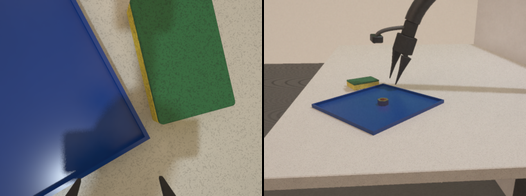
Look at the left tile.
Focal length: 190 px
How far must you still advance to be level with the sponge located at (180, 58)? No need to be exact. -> Estimated 0.03 m.
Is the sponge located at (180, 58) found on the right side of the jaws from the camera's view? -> yep
